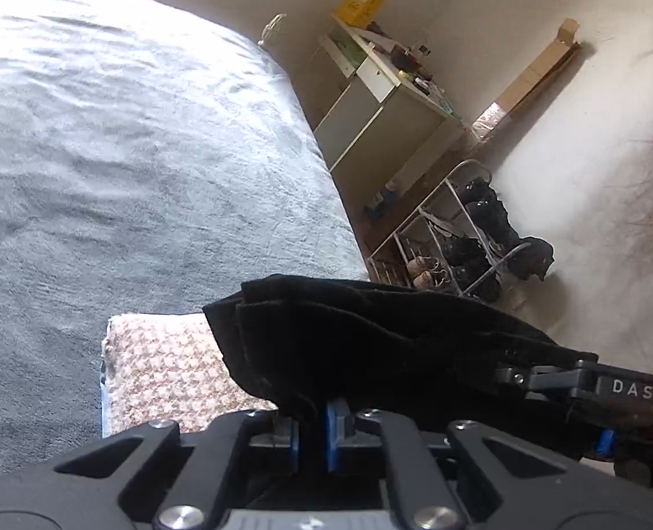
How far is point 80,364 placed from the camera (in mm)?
367

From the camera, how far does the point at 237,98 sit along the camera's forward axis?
3.078 feet

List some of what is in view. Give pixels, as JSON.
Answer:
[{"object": "black garment", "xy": [364, 342]}]

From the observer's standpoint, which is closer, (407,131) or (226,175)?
(226,175)

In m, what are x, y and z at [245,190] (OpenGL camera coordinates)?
(-0.137, 0.128, -0.721)

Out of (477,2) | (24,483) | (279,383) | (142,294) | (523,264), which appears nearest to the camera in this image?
(24,483)

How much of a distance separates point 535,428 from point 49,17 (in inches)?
44.43

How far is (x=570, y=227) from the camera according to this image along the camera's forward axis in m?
1.394

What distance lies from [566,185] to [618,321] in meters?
0.531

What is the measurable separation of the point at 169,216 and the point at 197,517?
563 mm

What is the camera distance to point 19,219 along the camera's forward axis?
41.7 centimetres

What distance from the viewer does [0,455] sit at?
26.2 cm

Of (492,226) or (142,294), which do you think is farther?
(492,226)

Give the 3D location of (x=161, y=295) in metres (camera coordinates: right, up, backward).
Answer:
(-0.195, -0.034, -0.484)

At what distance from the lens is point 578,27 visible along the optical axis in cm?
138.4

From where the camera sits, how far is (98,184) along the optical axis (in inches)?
20.76

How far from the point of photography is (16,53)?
587 millimetres

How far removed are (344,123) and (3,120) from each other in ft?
4.641
